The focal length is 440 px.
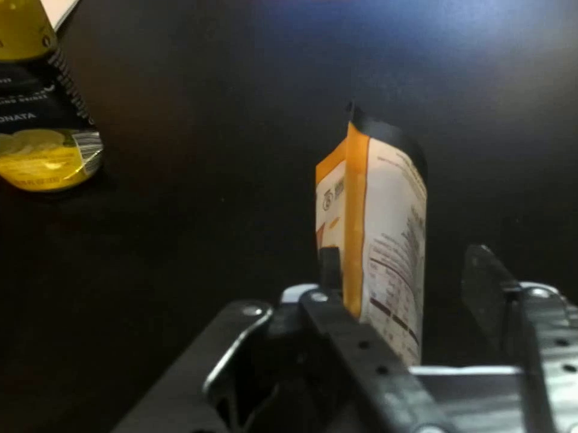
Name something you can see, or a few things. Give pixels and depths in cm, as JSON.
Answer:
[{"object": "packet", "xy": [391, 240], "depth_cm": 15.4}]

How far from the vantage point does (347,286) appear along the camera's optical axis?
15.0 centimetres

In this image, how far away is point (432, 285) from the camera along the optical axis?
0.290m

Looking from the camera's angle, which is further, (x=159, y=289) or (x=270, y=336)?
(x=159, y=289)

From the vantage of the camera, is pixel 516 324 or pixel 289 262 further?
pixel 289 262

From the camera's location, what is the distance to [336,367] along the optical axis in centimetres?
9.5

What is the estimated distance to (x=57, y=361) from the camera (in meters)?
0.257

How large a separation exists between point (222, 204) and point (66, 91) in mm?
115

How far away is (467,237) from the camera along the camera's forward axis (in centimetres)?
31.0

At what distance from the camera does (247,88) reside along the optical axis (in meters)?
0.376

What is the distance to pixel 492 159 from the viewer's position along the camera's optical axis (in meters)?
0.350

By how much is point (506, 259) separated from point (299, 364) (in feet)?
0.778

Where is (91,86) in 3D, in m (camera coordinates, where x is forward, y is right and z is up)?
(0.366, -0.156, 0.104)

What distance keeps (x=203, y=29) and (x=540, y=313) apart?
387 millimetres

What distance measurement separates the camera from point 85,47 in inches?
15.32

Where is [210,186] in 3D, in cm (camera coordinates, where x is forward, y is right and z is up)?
(32.3, -5.6, 2.1)

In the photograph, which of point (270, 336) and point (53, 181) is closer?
point (270, 336)

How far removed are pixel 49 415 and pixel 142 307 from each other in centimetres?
7.0
